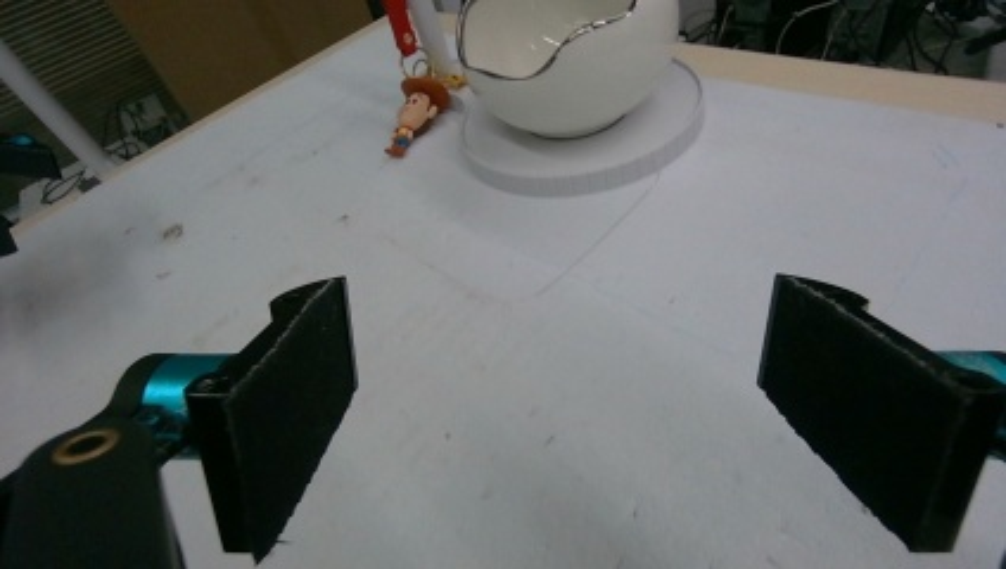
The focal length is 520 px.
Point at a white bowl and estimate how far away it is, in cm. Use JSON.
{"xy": [563, 58], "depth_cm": 26.3}
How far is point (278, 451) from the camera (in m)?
0.073
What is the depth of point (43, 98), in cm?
170.1
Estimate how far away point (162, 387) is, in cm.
7.1
